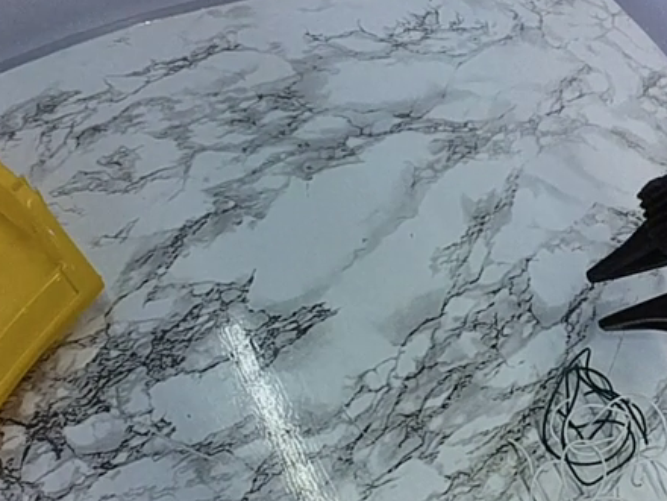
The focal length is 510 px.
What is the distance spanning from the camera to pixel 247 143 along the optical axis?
371 mm

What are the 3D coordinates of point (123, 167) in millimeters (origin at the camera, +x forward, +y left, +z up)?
(349, 153, 61)

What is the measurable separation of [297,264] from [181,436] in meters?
0.130

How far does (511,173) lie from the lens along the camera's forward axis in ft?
1.287

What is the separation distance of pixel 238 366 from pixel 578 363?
22.8 centimetres

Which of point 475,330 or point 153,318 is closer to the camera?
point 153,318

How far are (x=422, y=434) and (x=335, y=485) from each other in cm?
6.0

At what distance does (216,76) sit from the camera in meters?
0.400

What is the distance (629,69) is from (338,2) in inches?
13.46

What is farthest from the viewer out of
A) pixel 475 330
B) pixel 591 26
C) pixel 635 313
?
pixel 591 26

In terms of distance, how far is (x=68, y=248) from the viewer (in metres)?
0.260

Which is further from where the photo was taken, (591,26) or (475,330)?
(591,26)

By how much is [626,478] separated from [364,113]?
1.108 feet

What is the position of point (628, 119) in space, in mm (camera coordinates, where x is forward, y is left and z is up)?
(457, -300, 142)

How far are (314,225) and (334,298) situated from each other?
0.054 meters

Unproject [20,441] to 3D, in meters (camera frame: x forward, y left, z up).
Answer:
(0.255, 0.191, -0.108)

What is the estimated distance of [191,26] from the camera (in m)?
0.428

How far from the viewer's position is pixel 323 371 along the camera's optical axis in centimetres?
29.9

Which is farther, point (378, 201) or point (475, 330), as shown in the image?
point (378, 201)

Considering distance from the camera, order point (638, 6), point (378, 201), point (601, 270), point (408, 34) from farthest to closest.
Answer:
point (638, 6) → point (408, 34) → point (378, 201) → point (601, 270)

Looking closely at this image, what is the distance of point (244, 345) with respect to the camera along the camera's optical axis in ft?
0.988

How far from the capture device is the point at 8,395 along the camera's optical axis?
0.243 m

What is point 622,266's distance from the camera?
28.1cm
